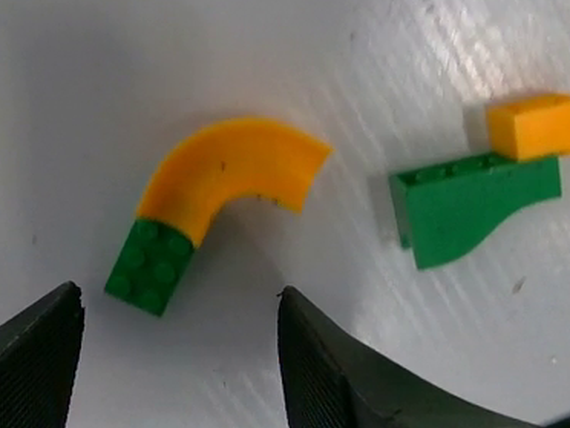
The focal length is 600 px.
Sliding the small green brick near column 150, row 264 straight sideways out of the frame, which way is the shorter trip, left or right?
left
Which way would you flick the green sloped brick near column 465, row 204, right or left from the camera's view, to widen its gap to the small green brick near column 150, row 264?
right
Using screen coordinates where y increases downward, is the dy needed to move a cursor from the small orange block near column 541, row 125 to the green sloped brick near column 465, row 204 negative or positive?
positive
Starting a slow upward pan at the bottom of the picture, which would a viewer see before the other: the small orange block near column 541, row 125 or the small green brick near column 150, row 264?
the small green brick
